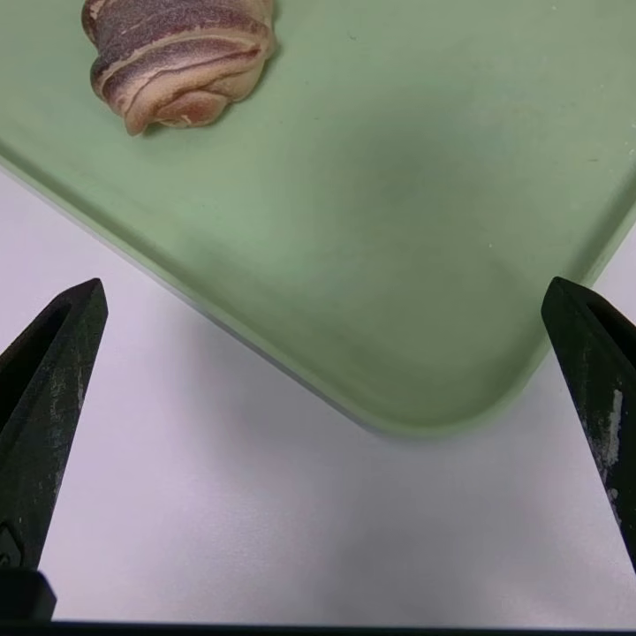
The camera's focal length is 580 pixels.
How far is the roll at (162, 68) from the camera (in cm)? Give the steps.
Real size ≈ 6.0 cm
Edges: (92, 68), (265, 68)
Apparent size = 265 − 92 = 173 px
Depth = focal length × real size ÷ apparent size = 580 × 6.0 ÷ 173 = 20.1 cm
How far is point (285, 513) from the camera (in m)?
0.187
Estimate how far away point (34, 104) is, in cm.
24.2
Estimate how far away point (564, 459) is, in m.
0.170
